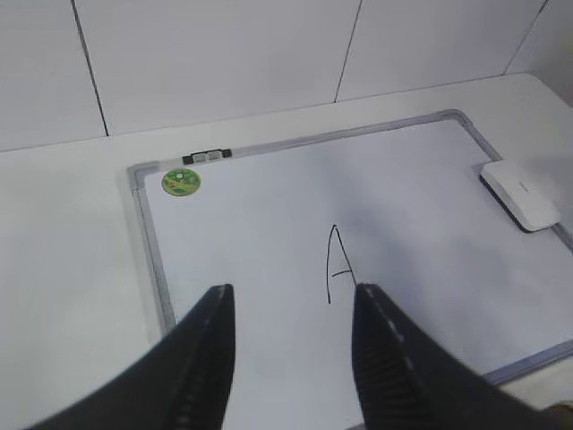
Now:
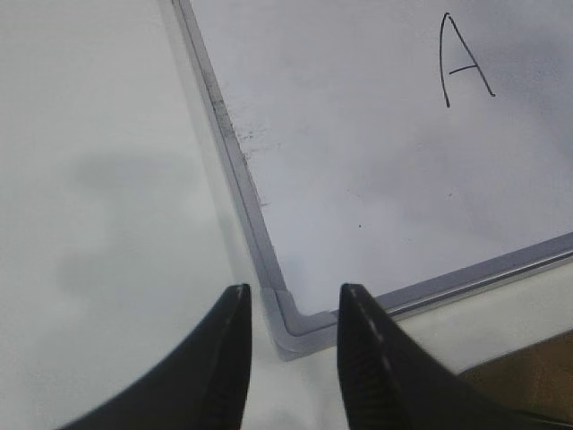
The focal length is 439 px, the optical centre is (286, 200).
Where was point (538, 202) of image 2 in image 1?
hidden
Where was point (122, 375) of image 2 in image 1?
out of view
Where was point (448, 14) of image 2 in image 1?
[336, 226]
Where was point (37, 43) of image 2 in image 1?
[17, 225]
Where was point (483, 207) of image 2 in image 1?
[346, 389]
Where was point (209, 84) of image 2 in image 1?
[158, 274]
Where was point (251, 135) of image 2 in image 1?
hidden
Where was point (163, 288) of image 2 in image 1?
out of view
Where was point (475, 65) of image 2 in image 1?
[350, 270]
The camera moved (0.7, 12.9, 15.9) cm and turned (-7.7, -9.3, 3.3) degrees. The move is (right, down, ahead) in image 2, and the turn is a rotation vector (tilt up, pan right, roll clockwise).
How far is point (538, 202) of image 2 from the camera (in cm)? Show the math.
Match in image 1: hidden, so can't triangulate
Depth by eye: about 32.9 cm
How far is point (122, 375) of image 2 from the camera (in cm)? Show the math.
Match in image 1: out of view, so can't triangulate
Depth by eye: about 28.5 cm
